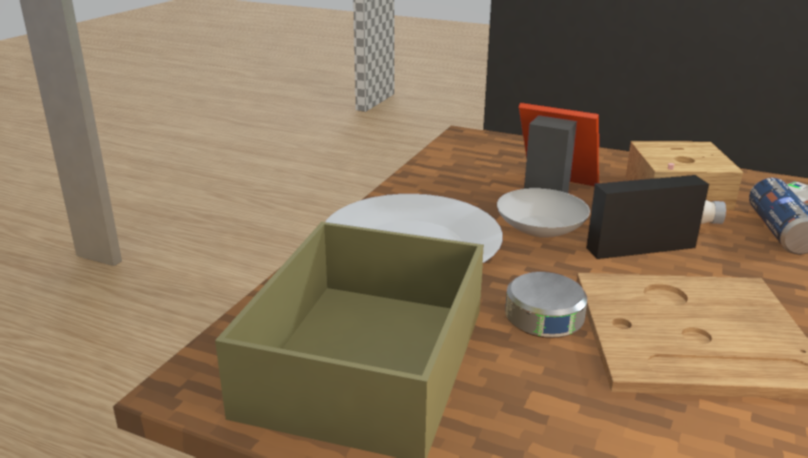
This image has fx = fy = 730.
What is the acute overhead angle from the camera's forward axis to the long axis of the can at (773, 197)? 6 degrees.
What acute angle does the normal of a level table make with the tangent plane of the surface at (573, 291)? 90 degrees.
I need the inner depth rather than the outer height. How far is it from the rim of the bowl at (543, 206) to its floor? 0.029 meters.
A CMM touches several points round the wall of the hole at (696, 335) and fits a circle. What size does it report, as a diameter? 0.029 meters.
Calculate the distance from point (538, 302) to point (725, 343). 0.189 meters.
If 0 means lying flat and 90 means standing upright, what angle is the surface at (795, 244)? 90 degrees.
